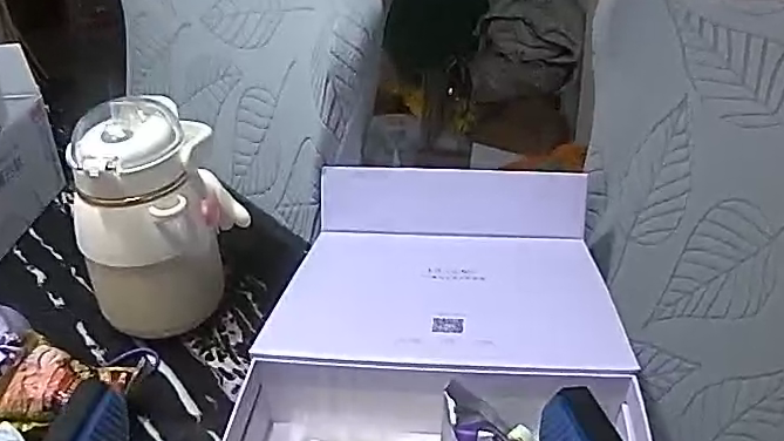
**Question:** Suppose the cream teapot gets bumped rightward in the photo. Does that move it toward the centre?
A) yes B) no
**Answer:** A

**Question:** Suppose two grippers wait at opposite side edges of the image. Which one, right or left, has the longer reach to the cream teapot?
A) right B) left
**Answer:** A

